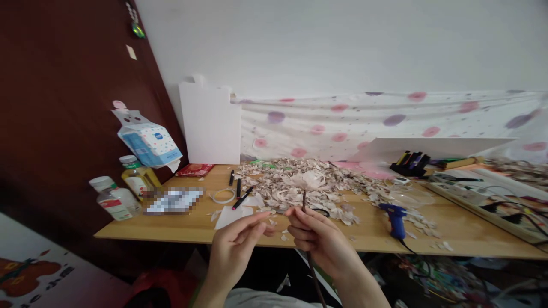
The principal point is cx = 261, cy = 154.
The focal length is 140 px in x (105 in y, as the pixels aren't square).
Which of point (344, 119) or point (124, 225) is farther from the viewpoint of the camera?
point (344, 119)

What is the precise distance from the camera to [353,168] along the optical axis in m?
0.778

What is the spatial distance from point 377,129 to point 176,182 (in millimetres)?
1117

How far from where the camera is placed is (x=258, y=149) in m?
0.852

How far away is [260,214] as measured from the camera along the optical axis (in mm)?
213

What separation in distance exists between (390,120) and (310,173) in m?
0.834

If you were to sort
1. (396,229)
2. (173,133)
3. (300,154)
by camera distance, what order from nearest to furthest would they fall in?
(396,229) → (173,133) → (300,154)

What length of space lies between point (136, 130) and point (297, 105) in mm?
688

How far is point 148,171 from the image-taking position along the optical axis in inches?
20.50

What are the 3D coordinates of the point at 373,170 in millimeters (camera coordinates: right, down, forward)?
(634, 121, 766)

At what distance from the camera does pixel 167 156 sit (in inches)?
20.97

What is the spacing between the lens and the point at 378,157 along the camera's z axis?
0.837 meters

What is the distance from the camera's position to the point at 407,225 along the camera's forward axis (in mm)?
424

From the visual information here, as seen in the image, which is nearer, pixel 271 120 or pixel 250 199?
pixel 250 199

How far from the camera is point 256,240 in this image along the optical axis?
20.3 cm

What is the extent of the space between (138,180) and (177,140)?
34.2cm

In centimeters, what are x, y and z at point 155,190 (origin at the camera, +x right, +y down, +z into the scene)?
(-44.3, 19.7, 56.3)

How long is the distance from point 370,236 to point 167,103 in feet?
3.372

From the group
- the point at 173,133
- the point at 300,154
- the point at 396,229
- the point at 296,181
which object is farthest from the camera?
the point at 300,154

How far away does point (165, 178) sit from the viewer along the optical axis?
67.0 cm

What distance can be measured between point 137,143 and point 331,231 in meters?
0.630

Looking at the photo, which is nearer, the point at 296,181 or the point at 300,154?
the point at 296,181

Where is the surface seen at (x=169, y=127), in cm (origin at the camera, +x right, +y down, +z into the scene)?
(-46.1, -18.2, 67.3)
